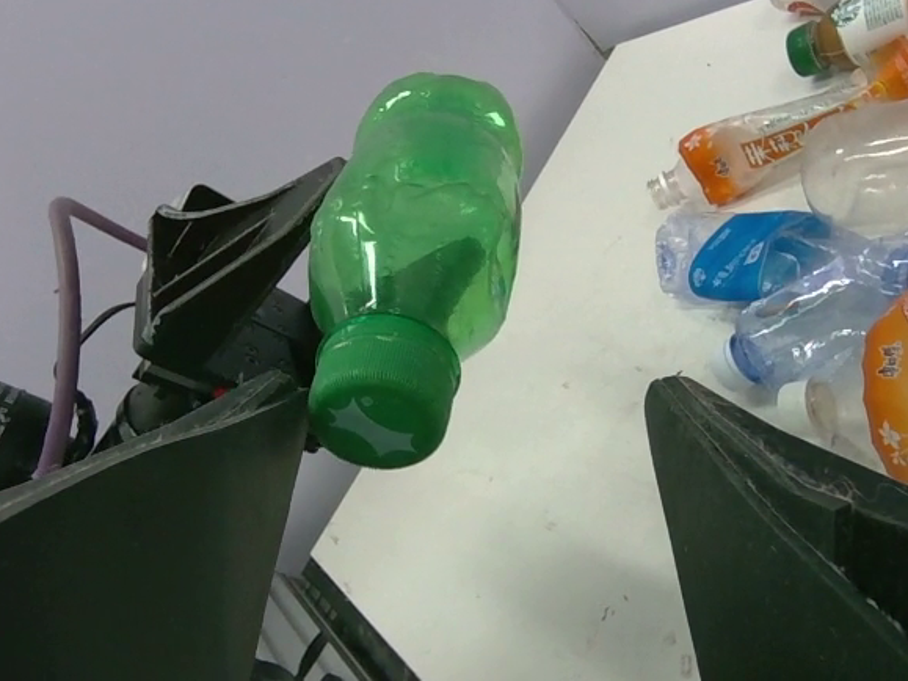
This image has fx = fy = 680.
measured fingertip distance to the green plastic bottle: 4 centimetres
